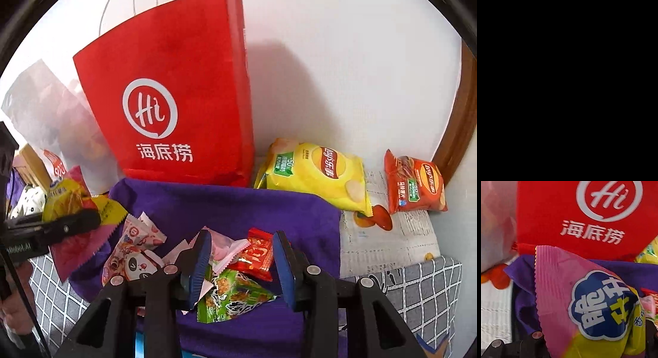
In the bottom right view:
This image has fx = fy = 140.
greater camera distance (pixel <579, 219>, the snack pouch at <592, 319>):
pixel <579, 219>
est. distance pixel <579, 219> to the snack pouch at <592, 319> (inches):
6
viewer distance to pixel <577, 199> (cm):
16
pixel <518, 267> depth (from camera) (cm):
20
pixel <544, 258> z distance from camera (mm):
81
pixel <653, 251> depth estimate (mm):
292
